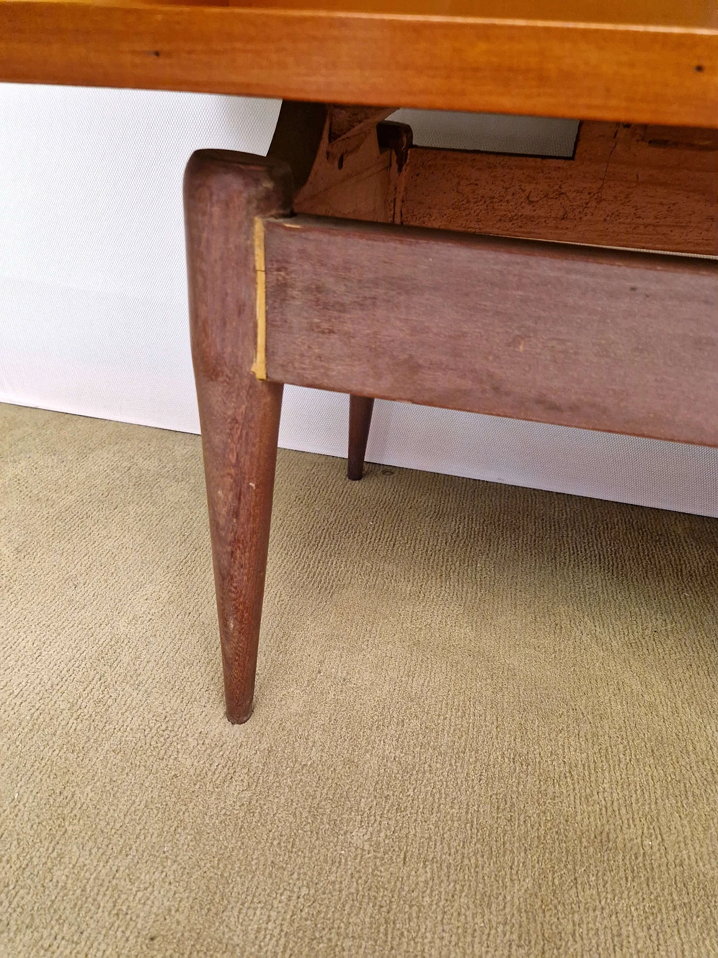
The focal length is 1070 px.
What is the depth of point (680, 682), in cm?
92.8
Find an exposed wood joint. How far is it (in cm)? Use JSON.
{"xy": [259, 301], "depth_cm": 68.8}
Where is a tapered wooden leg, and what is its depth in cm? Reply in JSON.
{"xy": [234, 392], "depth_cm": 72.0}
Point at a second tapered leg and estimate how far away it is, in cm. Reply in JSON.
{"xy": [358, 434], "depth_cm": 117.0}
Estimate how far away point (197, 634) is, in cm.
94.7
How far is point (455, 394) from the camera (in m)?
0.683
